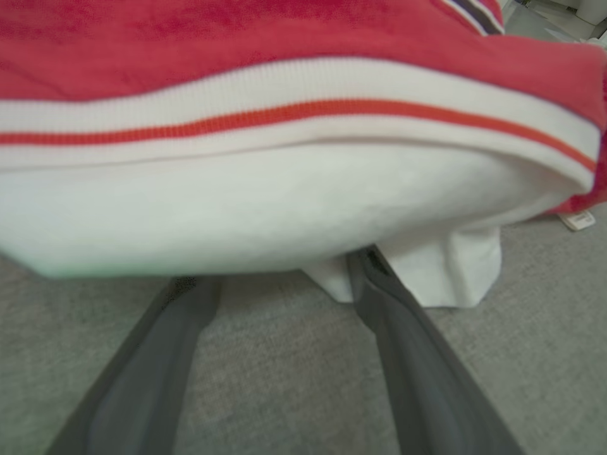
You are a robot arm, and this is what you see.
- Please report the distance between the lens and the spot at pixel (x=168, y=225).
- approximately 6.1 cm
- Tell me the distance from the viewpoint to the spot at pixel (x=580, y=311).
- approximately 13.5 cm
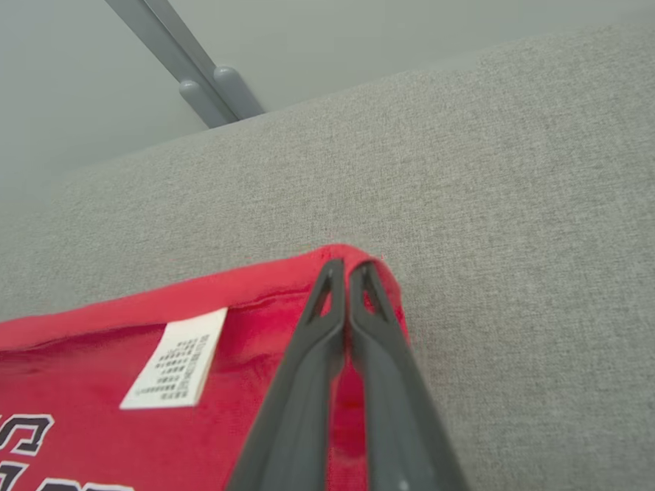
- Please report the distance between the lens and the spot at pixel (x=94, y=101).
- approximately 62.0 cm
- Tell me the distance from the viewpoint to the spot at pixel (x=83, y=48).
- approximately 53.3 cm
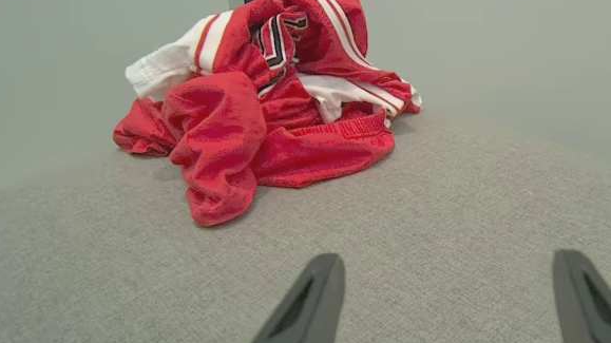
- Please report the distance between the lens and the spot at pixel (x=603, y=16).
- approximately 65.9 cm
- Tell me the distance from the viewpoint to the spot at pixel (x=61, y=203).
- approximately 44.4 cm
